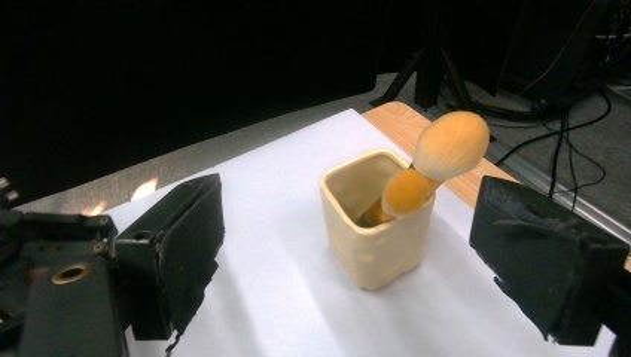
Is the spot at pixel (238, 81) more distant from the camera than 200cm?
no
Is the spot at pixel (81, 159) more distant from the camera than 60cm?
yes
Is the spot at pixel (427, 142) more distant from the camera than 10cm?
yes
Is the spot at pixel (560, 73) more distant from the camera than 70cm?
yes
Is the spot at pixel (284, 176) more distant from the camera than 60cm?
no
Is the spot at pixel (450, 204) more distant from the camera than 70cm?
no
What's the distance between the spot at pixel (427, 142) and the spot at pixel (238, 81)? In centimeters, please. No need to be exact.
110cm
